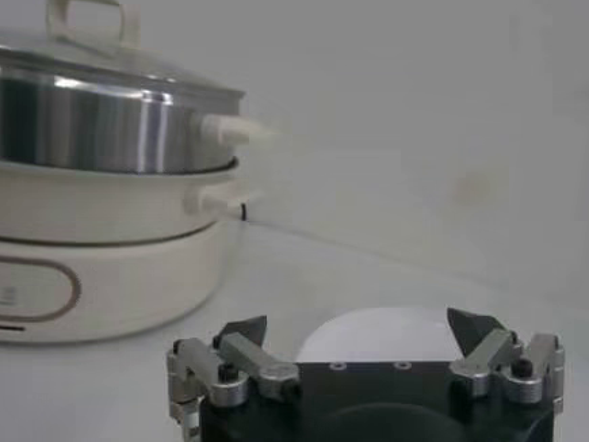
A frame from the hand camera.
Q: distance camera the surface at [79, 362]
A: around 36.8 cm
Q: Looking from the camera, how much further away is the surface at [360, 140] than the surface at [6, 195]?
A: around 37.0 cm
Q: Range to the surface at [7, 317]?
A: around 35.8 cm
